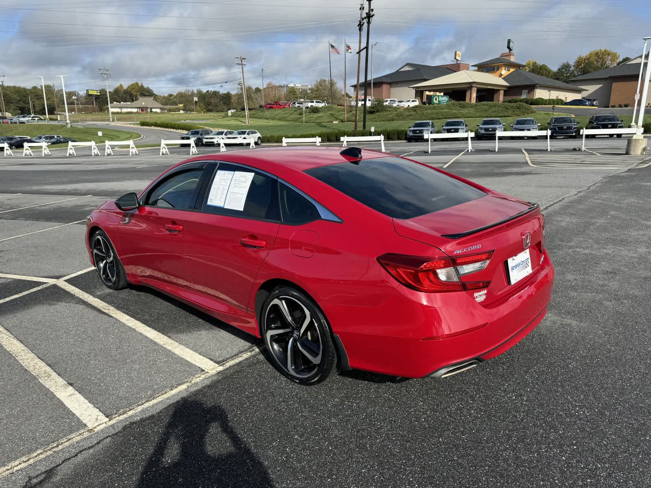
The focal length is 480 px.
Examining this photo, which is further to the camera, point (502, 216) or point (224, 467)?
point (502, 216)

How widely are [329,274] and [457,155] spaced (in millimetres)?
20791

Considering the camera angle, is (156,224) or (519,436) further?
(156,224)

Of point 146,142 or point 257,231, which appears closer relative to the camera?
point 257,231

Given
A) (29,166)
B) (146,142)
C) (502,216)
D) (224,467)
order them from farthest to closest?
(146,142) → (29,166) → (502,216) → (224,467)

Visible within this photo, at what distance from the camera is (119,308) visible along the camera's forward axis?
16.4ft

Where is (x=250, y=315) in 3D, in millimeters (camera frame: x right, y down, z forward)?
(-568, 544, 3648)

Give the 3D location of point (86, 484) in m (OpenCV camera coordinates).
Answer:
(-1.25, 1.26, 2.52)

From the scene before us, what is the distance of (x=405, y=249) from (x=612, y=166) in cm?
1547

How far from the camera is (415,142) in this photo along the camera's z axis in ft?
121

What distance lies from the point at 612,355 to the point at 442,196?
176cm

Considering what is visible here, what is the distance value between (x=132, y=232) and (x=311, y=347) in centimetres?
253

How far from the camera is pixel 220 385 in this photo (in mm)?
3441

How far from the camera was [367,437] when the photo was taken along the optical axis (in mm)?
2816

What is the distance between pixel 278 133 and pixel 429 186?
5525 cm

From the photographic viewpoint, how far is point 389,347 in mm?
2797

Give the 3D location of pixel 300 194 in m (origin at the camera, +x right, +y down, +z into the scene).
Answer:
(-0.17, -0.34, 3.32)

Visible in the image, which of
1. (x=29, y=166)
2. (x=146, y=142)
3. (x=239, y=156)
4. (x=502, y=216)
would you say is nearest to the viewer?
(x=502, y=216)

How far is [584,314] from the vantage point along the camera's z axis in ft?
14.4

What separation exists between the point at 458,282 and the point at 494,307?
346 millimetres

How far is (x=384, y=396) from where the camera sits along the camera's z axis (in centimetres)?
323

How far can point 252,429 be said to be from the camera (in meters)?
2.93

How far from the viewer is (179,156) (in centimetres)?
2884
